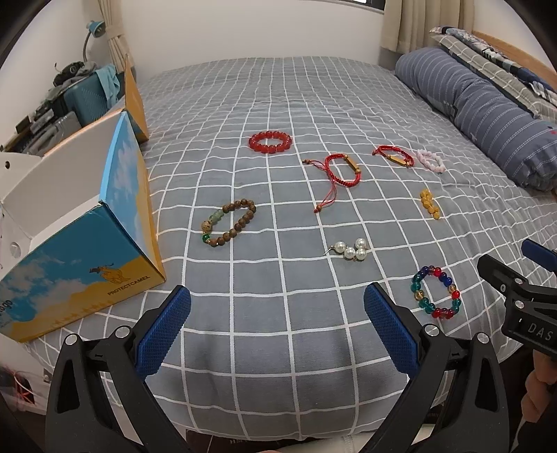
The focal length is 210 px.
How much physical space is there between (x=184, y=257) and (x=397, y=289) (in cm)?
21.7

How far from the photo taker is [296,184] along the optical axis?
0.890 ft

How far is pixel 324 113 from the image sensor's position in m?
0.468

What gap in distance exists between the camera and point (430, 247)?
0.208m

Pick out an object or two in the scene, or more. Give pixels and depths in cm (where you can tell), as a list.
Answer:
- lamp (93, 29)
- brown wooden bead bracelet (228, 223)
- red bead bracelet (270, 142)
- grey checked bedsheet (279, 105): 50.6 cm

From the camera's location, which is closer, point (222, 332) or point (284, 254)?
point (222, 332)

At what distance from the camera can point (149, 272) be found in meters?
0.171

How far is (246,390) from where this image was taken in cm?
13.4

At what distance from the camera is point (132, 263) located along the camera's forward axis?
152 millimetres

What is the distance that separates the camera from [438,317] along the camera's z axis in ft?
0.503

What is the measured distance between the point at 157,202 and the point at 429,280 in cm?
34.5

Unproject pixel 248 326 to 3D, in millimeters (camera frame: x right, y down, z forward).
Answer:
(-24, 83, 168)

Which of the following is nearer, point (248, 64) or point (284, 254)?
point (284, 254)

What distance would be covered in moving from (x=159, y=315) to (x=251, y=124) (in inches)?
16.71

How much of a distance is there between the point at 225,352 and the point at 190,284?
7.5 centimetres

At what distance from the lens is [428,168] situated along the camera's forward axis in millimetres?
316

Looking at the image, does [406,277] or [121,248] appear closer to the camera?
[121,248]

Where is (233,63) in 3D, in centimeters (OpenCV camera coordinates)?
(-21.5, -81.6, 81.4)
